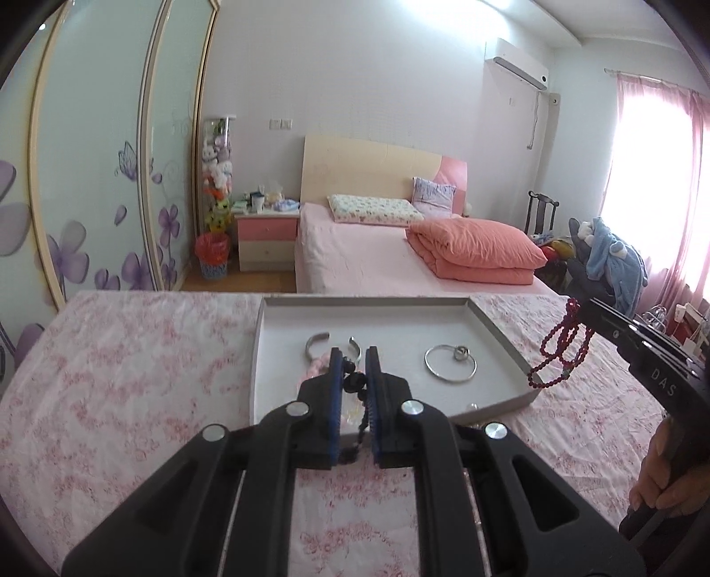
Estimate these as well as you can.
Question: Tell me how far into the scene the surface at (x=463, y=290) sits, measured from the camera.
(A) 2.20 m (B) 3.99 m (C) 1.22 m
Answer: C

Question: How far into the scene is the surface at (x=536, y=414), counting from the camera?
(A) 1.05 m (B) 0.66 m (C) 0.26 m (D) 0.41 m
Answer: C

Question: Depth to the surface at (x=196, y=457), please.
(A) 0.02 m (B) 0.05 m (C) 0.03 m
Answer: B

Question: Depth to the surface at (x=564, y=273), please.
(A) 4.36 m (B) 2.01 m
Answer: B

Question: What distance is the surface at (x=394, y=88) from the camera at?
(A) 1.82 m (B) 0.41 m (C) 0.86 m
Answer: A

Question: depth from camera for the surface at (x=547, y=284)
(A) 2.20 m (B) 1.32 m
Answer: A

